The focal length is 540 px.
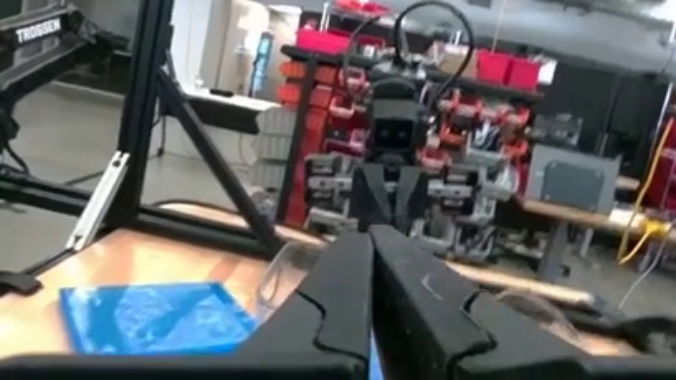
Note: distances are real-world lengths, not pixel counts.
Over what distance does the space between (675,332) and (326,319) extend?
83.3 centimetres

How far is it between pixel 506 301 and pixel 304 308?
759 mm

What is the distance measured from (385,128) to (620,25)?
4.652m

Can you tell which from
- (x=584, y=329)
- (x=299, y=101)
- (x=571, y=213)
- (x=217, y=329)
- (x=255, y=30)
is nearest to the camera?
(x=217, y=329)

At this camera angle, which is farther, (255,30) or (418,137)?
(255,30)

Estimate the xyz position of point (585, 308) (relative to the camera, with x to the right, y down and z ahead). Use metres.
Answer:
(0.355, 0.169, 0.798)

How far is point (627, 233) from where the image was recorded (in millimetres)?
2205

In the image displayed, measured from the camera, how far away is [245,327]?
0.531 metres

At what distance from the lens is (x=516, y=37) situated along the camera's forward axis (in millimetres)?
4460

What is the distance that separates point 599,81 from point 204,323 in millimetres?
4589

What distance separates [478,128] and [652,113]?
2920 millimetres

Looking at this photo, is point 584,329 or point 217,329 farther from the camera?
point 584,329

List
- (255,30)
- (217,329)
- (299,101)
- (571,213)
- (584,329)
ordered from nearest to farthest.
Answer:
(217,329), (584,329), (571,213), (299,101), (255,30)

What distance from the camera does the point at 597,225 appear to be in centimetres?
216.3

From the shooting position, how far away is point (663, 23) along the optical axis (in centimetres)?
439.1

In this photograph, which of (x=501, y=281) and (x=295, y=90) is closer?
(x=501, y=281)

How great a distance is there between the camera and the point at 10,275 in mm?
542

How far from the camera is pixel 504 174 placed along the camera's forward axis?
226.5 centimetres

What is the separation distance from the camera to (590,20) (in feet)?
14.506

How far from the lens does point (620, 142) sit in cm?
442.2

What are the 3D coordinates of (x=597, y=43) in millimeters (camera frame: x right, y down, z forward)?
(2138, -1211, 4437)

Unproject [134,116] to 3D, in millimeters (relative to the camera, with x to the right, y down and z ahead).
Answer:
(-280, -101, 722)
